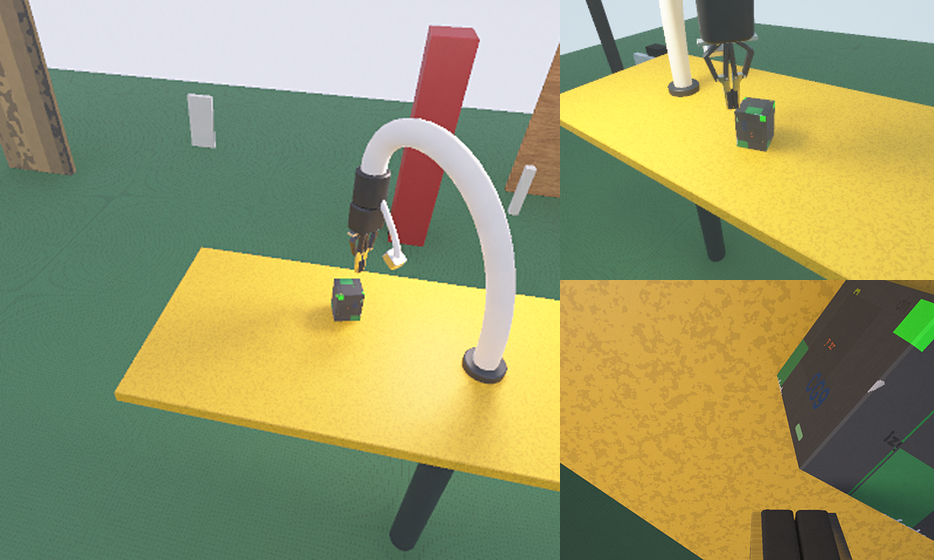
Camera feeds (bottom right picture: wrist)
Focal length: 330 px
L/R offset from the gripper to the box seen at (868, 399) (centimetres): 2.1 to the right
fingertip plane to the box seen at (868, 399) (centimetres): 1.5
